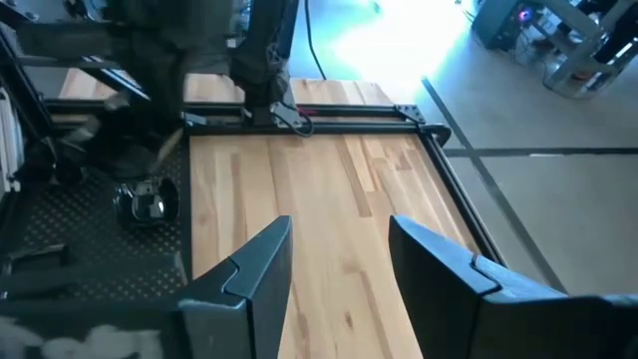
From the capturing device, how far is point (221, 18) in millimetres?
267

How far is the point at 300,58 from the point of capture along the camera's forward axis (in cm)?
236.3

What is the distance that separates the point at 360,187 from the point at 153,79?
416mm

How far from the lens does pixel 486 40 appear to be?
3178 millimetres

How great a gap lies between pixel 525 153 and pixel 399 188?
208.7 centimetres

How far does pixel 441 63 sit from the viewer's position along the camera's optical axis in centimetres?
282.5

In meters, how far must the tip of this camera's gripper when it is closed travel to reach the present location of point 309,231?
0.43

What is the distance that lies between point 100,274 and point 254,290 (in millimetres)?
301

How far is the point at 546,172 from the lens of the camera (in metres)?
2.18

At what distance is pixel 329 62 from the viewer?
2.46 metres

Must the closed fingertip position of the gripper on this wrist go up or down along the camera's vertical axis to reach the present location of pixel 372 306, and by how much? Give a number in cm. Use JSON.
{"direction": "down", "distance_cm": 17.2}

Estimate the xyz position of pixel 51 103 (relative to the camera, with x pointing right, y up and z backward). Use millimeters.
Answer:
(-460, 129, -556)

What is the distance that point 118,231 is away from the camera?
18.42 inches

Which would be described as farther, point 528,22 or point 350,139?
point 528,22

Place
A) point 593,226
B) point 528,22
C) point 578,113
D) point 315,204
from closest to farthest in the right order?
1. point 315,204
2. point 593,226
3. point 578,113
4. point 528,22

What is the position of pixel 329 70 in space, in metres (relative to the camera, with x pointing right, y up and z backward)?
(0.087, 0.789, -2.387)

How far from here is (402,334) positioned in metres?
0.47

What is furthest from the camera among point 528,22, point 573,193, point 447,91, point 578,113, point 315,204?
point 528,22

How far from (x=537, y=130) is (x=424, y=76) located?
0.95 metres

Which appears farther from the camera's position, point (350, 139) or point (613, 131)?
point (613, 131)

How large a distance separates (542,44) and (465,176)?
2279 mm

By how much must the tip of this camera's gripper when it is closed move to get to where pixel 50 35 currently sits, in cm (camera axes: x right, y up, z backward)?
(-18.7, 11.3, -10.4)

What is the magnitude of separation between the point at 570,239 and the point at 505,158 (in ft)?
2.03

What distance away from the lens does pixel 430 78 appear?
2.62m

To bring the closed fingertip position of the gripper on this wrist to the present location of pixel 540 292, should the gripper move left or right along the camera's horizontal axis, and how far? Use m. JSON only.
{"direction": "right", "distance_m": 0.033}

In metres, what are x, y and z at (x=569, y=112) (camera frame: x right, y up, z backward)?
(2.150, 0.560, -2.745)
